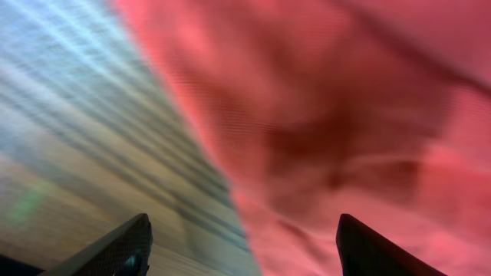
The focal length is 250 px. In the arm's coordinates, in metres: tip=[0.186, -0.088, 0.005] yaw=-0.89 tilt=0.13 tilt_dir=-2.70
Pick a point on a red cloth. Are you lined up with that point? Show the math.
Red cloth: at (331, 90)
Going straight down, the gripper lands at: (245, 189)
Offset right in the image ≈ 0.028 m
Offset up in the image ≈ 0.048 m
Image right, in the arm's axes = (cos(yaw), sin(yaw)) = (cos(-0.89), sin(-0.89)) = (0.629, -0.777)
Image up, in the arm's axes = (-sin(yaw), cos(yaw)) = (0.777, 0.629)
Move = offset right × image right + offset up × image up = 0.028 × (0.629, -0.777) + 0.048 × (0.777, 0.629) = (0.055, 0.008) m
Target = tip + move = (0.186, -0.088) + (0.055, 0.008) = (0.241, -0.080) m
Distance to move = √(0.055² + 0.008²) = 0.056 m
Lined up (within 0.02 m)? 0.056 ≥ 0.02, so no
